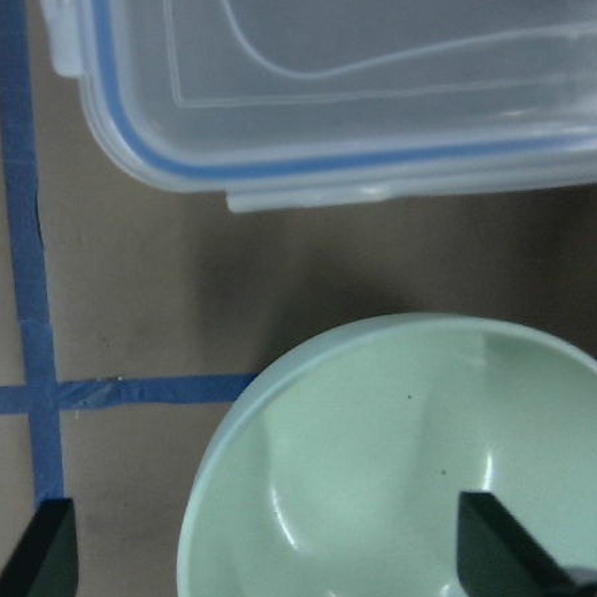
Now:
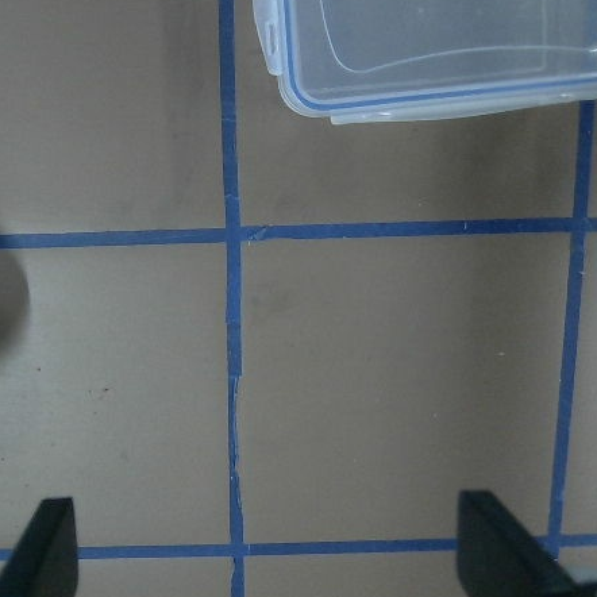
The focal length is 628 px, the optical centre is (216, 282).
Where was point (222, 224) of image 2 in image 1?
[17, 379]
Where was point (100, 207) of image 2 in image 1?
out of view
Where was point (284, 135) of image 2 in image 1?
[143, 197]
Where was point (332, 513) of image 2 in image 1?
out of view
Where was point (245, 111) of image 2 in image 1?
[55, 143]
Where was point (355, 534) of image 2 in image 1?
out of view
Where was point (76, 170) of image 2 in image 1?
out of view
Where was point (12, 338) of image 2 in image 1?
out of view
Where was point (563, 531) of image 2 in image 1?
out of view
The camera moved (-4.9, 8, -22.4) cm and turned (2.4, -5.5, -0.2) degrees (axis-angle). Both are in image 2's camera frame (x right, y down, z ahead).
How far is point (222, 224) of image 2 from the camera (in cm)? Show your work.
Match in image 1: (17, 379)
Lens distortion: small
With the camera's turn undone = (17, 379) rotated by (-2.4, 5.5, 0.2) degrees = (80, 403)
Parallax in y = 403 - 224 = 179 px
Pixels from centre = 403 - 282 = 121 px
Depth = (focal length · move down - pixels from centre · move ahead) / parallax = (628 · 8 - 121 · (-22.4)) / 179 = (5024 - (-2710.4)) / 179 = 7734.4 / 179 = 43.2 cm
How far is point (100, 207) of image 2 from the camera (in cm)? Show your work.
Match in image 1: out of view, so can't triangulate
Estimated depth ≈ 43.4 cm
